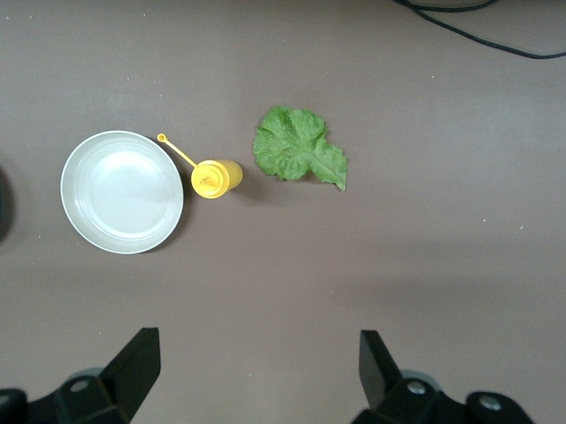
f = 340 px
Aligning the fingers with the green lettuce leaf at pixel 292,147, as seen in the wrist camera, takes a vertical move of 5 inches up.
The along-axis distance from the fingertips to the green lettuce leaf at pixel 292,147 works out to 16 inches.
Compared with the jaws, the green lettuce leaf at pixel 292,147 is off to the right.
